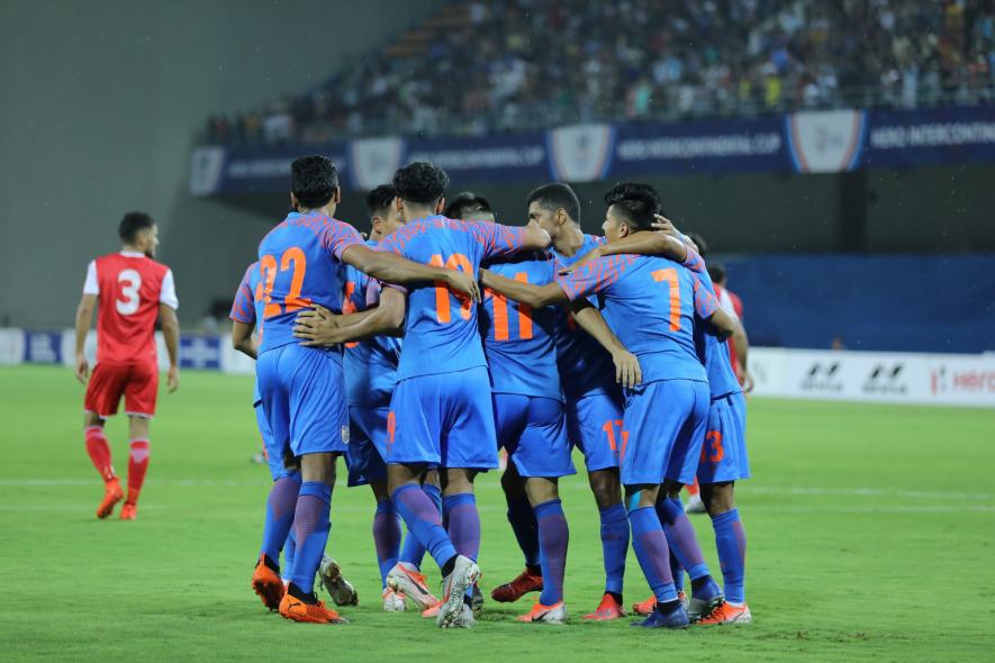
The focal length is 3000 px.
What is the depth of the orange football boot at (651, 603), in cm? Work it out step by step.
Edges: (632, 609), (686, 597)
Real span ≈ 27.3 cm
Span in the image = √((686 − 632)² + (609 − 597)²) = 55 px
Depth = focal length × real span ÷ span in the image = 3000 × 27.3 ÷ 55 = 1489.1 cm
